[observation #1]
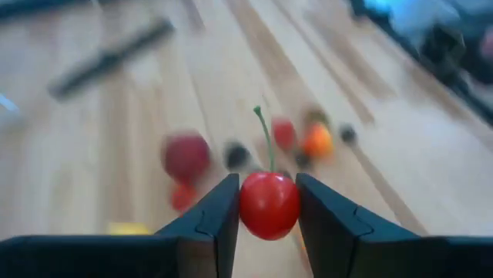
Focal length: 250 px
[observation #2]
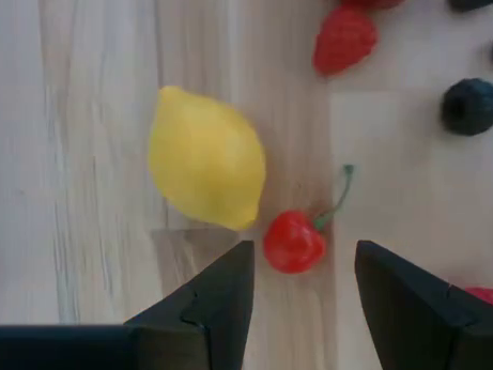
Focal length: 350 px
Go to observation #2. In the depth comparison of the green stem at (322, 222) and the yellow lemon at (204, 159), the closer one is the yellow lemon.
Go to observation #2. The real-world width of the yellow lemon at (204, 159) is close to 43 mm.
